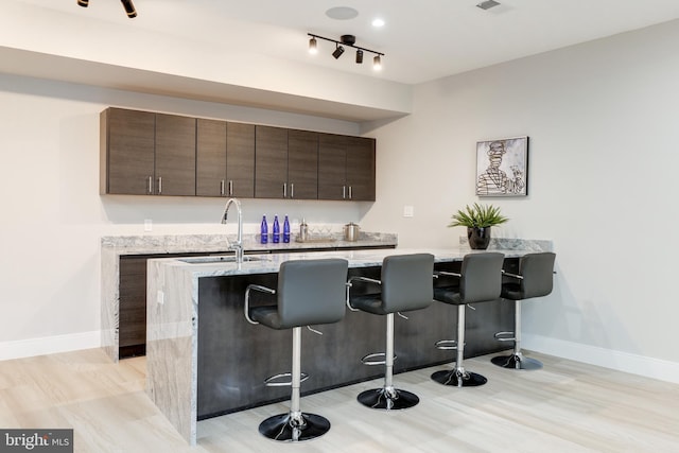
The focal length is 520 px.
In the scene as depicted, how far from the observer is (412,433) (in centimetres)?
290

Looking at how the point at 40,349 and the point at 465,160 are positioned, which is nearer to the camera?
the point at 40,349

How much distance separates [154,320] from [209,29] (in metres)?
2.29

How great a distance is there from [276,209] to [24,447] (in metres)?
3.55

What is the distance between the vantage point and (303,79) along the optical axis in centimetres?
497

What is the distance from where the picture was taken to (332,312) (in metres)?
2.86

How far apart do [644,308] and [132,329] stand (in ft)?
13.4

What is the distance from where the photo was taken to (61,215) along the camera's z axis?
4.52 m

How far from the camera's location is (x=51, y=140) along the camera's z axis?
446 centimetres

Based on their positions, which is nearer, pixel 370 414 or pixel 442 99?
pixel 370 414

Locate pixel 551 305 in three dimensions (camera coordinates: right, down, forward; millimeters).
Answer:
(1875, 695, 4574)

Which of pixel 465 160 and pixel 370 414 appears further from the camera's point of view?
pixel 465 160

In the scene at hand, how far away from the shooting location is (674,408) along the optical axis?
10.9 feet

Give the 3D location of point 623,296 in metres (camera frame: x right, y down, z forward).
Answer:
(2.25, 0.56, 4.10)

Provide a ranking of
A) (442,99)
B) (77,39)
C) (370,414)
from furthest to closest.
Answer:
(442,99), (77,39), (370,414)

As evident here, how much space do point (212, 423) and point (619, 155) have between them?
11.8ft

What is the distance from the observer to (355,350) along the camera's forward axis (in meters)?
3.75

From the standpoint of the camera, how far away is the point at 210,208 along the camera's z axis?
211 inches

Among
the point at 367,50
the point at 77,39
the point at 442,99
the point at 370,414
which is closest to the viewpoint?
the point at 370,414

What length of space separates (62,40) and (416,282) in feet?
10.0

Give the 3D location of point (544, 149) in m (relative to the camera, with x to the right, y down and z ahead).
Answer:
(1.82, -0.69, 4.59)

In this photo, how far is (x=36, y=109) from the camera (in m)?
4.39

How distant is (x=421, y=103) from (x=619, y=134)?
2.15 m
